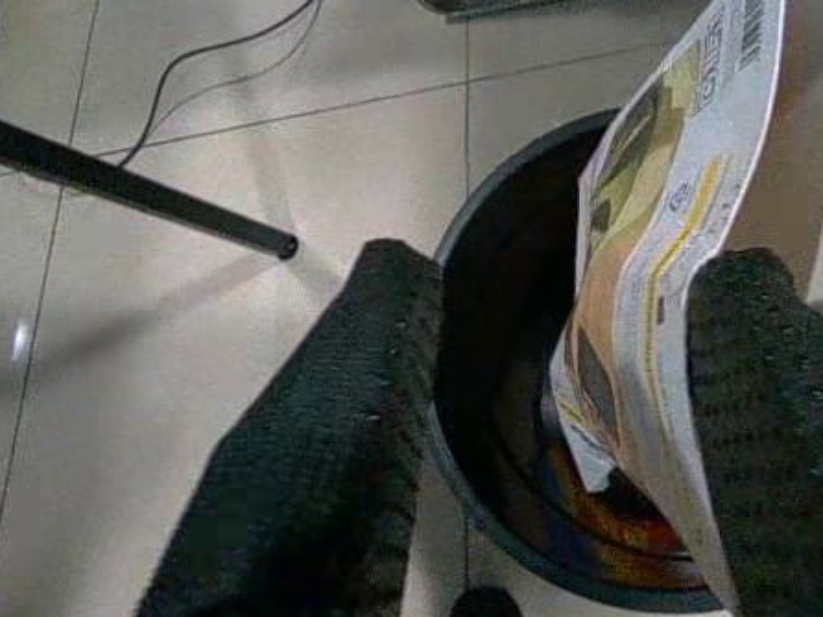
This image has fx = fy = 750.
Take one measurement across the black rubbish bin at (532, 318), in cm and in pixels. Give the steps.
Physical span ≈ 21.7 cm
Edge pixels: (501, 165), (591, 599)
Span in the image = sqrt((591 - 501)^2 + (599 - 165)^2) = 443 px
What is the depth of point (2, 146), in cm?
47.5
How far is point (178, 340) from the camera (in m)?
0.754
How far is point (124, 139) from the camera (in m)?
0.882
